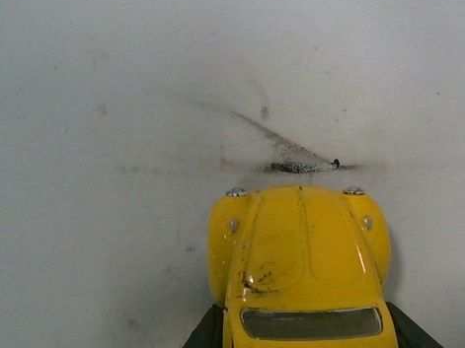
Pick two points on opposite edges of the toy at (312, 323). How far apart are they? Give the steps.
Physical size ≈ 3.6 cm
Edges: (223, 329), (390, 318)
Size in pixels = √((390 − 223)² + (329 − 318)²) = 167 px
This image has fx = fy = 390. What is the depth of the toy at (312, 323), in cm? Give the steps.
Depth = focal length × physical size ÷ size in pixels = 390 × 3.6 ÷ 167 = 8.4 cm
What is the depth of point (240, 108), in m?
0.13
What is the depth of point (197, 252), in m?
0.11
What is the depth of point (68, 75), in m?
0.13
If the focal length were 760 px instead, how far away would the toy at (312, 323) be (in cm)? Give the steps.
Depth = focal length × physical size ÷ size in pixels = 760 × 3.6 ÷ 167 = 16.4 cm
